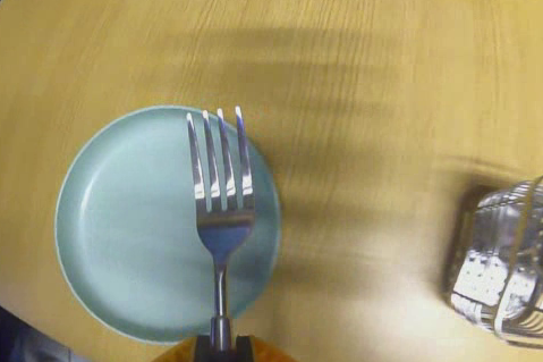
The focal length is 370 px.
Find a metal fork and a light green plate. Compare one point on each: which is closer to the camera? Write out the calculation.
Metal fork: pixel (236, 218), depth ≈ 15.9 cm
Light green plate: pixel (135, 260), depth ≈ 31.2 cm
Compare the depths: 15.9 < 31.2
Closer: metal fork
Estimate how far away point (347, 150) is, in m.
0.27
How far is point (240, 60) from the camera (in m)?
0.31
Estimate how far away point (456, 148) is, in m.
0.24
